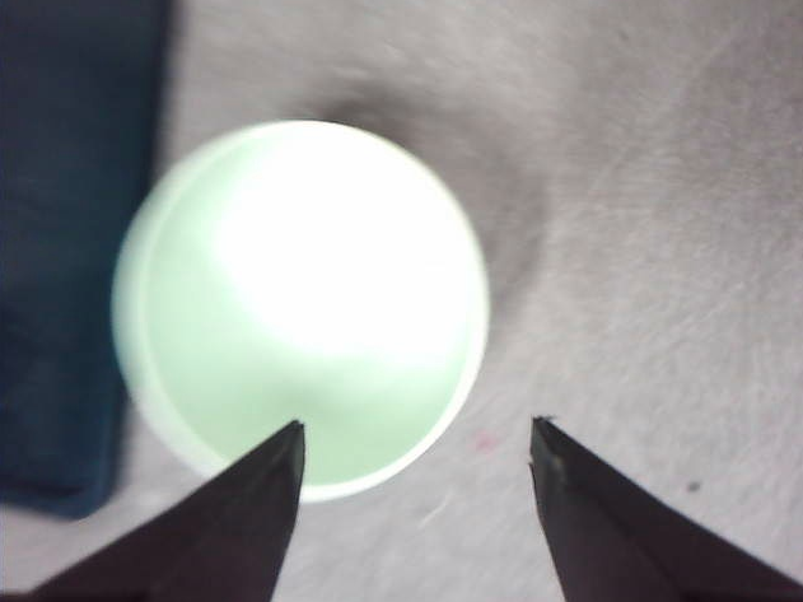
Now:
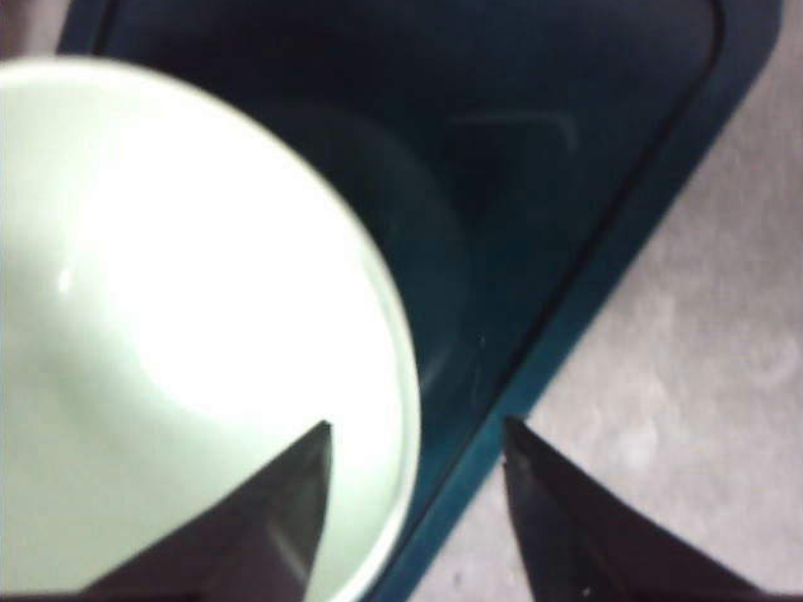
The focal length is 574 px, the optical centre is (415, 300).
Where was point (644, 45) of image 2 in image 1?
[103, 20]
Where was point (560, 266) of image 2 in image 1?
[115, 143]
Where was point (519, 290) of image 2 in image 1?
[101, 166]
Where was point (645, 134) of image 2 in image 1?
[122, 59]
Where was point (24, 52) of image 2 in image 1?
out of view
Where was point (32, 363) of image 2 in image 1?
out of view
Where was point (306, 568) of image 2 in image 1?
on the gripper
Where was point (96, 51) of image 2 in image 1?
out of view
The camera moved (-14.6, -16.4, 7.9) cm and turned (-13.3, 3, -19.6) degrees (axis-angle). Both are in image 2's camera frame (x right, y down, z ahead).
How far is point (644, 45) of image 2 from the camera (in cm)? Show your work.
Same point in image 1: (103, 20)
Lens distortion: small
With the camera's turn undone = (103, 20) rotated by (13.3, -3, 19.6) degrees = (163, -303)
Shift in x = 163 - 644 = -481 px
Pixels from centre = 163 - 415 = -252 px
Depth = (focal length * move right - pixels from centre * move ahead) / shift = (574 * (-14.6) - (-252) * 7.9) / (-481) = (-8380.4 - (-1990.8)) / (-481) = -6389.6 / (-481) = 13.3 cm
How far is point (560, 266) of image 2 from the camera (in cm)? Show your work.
Same point in image 1: (115, 143)
Lens distortion: small
With the camera's turn undone = (115, 143) rotated by (13.3, -3, 19.6) degrees = (143, -134)
Shift in x = 143 - 560 = -417 px
Pixels from centre = 143 - 415 = -272 px
Depth = (focal length * move right - pixels from centre * move ahead) / shift = (574 * (-14.6) - (-272) * 7.9) / (-417) = (-8380.4 - (-2148.8)) / (-417) = -6231.6 / (-417) = 14.9 cm
